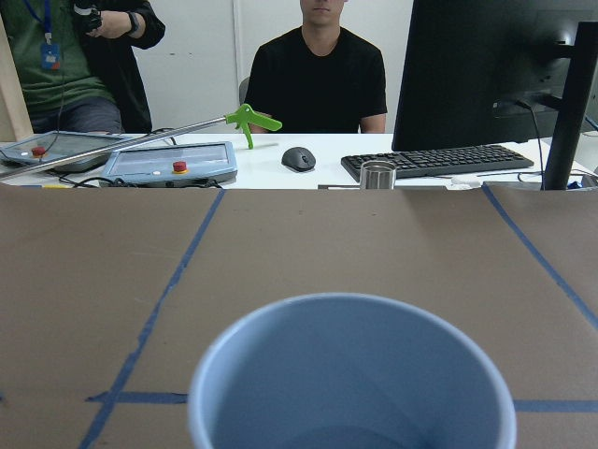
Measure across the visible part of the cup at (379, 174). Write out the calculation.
Actual size ≈ 5.6 cm
Edge pixels: (360, 174), (395, 175)
Size in pixels = sqrt((395 - 360)^2 + (175 - 174)^2) = 35 px
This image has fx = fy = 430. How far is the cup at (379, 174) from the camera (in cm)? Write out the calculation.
Depth = focal length * actual size / size in pixels = 430 * 5.6 / 35 = 68.8 cm
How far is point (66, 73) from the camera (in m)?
1.513
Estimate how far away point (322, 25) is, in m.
1.389
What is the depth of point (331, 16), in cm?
136.3
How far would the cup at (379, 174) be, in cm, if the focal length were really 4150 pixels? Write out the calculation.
Depth = focal length * actual size / size in pixels = 4150 * 5.6 / 35 = 664.0 cm
